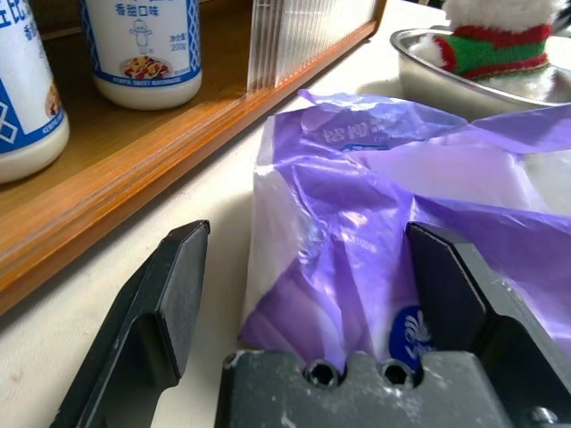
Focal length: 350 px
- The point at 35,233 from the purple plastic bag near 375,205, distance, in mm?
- approx 118 mm
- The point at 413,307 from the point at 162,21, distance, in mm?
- approx 171 mm
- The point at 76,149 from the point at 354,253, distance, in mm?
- approx 140 mm
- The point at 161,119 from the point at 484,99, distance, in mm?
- approx 206 mm
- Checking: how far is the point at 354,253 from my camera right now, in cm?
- Around 10.3 cm.
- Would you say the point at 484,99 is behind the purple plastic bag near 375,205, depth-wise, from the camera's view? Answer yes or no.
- Yes.
